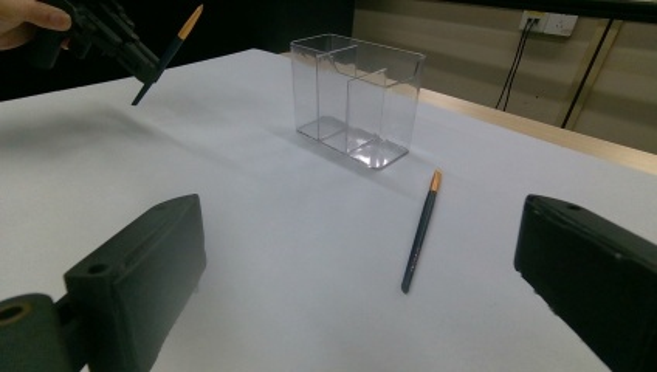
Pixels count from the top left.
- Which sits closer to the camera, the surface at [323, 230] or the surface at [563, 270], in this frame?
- the surface at [563, 270]
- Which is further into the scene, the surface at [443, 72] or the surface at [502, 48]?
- the surface at [443, 72]
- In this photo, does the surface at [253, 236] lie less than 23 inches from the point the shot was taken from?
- yes
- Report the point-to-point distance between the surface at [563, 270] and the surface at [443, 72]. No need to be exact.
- 64 inches
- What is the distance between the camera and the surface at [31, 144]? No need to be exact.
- 15 inches
